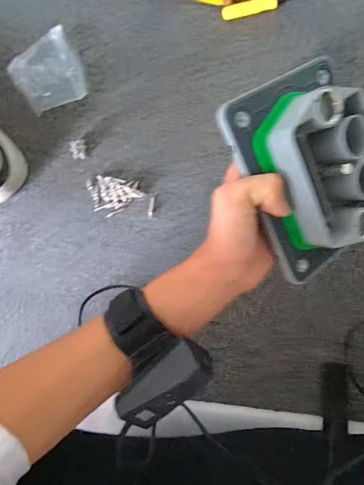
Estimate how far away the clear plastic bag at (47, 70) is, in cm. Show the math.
Endpoints: (45, 33), (81, 99)
Physical size ≈ 10.8 cm
Size in the image = sqrt((81 - 45)^2 + (99 - 33)^2) = 75 px
Focal length ≈ 310 px
Depth = focal length * physical size / size in the image = 310 * 10.8 / 75 = 44.6 cm
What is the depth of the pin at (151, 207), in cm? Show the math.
Endpoints: (152, 196), (149, 218)
Physical size ≈ 3.2 cm
Size in the image = sqrt((152 - 149)^2 + (218 - 196)^2) = 22 px
Depth = focal length * physical size / size in the image = 310 * 3.2 / 22 = 45.1 cm
